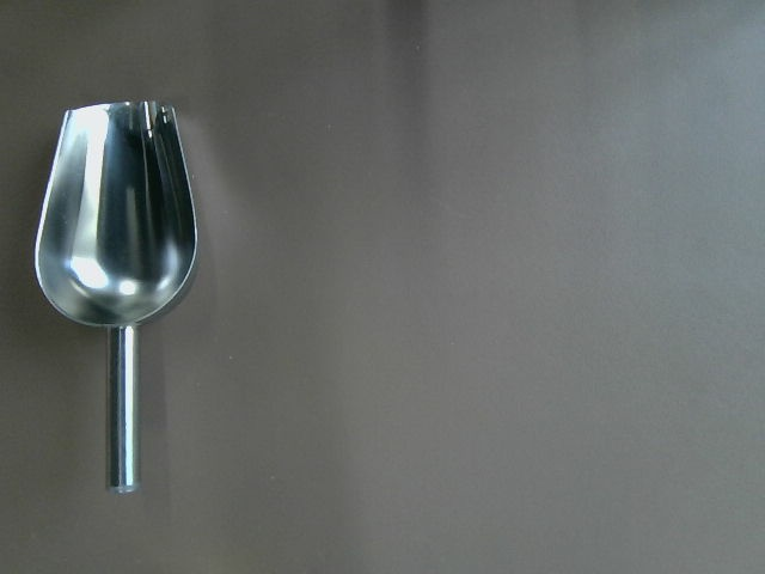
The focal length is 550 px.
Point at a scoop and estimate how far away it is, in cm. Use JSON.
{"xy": [115, 250], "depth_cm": 34.2}
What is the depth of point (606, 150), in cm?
35.2
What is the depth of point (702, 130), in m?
0.350
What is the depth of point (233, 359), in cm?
36.2
